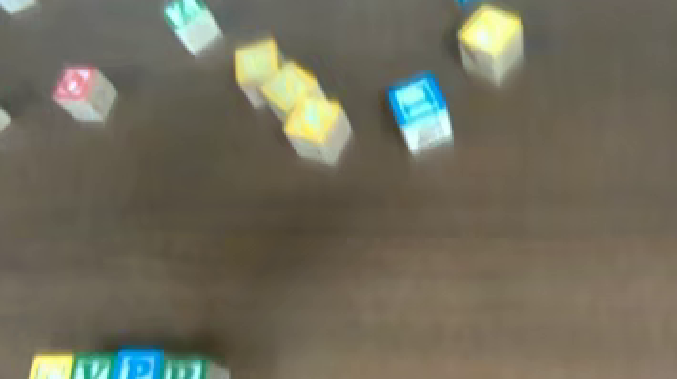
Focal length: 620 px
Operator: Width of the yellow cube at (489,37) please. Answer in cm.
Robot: About 4.5 cm.
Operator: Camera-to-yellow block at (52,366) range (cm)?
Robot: That's 37.6 cm.
